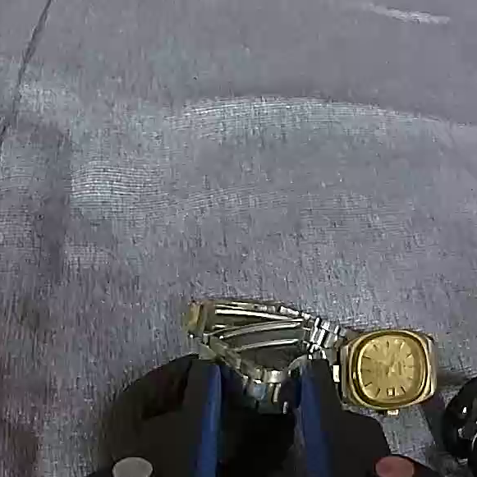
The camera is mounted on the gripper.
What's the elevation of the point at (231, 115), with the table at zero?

0 mm.

